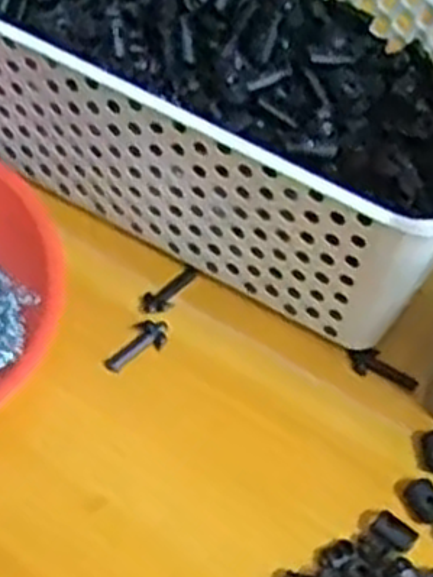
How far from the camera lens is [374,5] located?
0.602 metres

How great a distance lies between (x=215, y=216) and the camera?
1.625ft

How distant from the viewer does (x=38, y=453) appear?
0.458 metres

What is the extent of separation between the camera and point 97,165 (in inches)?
20.08

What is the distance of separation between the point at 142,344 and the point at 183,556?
0.366 feet

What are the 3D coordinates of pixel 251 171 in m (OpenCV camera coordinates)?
(0.014, -0.050, 0.457)

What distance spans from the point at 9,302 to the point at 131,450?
0.309 feet

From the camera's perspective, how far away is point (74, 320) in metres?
0.503

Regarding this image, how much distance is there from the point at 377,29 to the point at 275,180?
0.191 m

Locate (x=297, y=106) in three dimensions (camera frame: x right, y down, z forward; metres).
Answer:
(0.042, -0.096, 0.574)

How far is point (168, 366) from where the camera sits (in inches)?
19.92

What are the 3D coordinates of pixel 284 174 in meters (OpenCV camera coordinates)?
(0.028, -0.047, 0.445)

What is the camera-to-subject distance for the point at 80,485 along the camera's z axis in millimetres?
457

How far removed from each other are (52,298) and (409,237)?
165 mm

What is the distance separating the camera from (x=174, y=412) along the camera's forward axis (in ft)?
1.612

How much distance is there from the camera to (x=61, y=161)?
1.726ft
